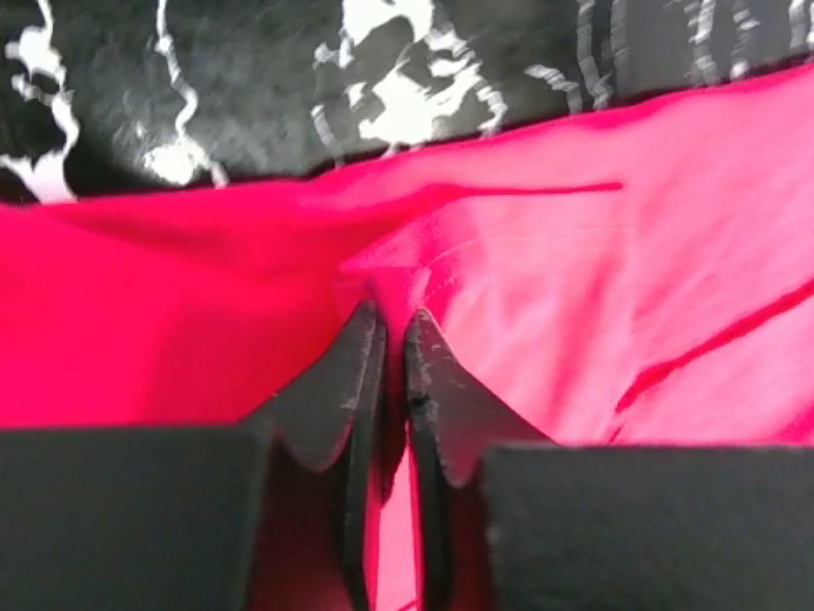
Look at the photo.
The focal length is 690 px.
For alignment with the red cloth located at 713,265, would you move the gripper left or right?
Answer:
right
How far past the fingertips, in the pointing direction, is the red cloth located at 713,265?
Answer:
approx. 100 millimetres
